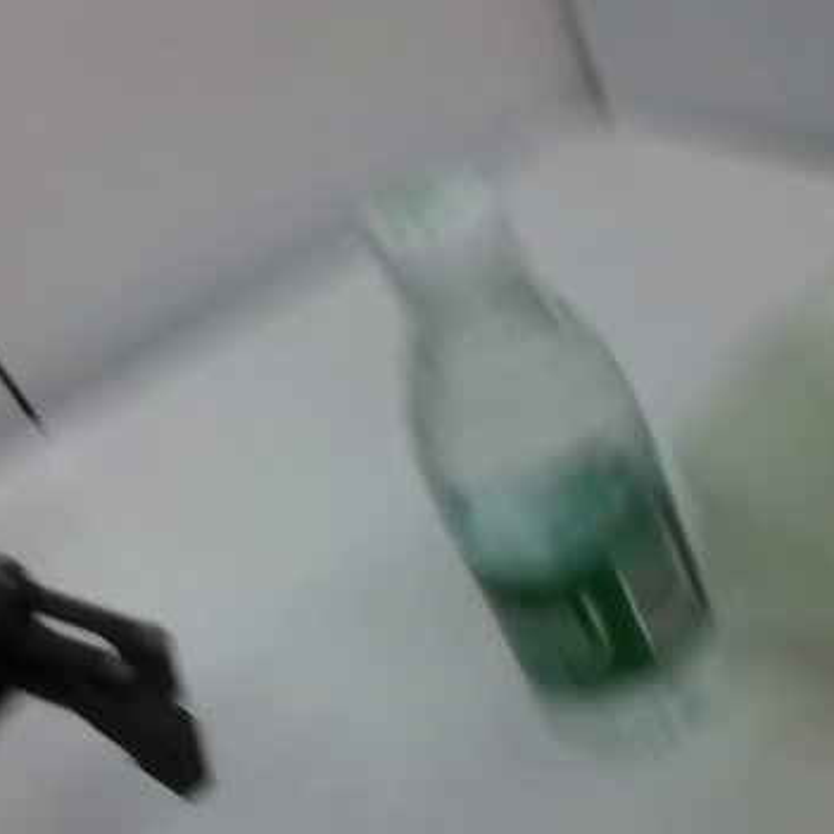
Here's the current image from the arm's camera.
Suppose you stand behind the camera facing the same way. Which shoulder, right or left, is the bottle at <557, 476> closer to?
right
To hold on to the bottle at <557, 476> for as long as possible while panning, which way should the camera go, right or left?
right
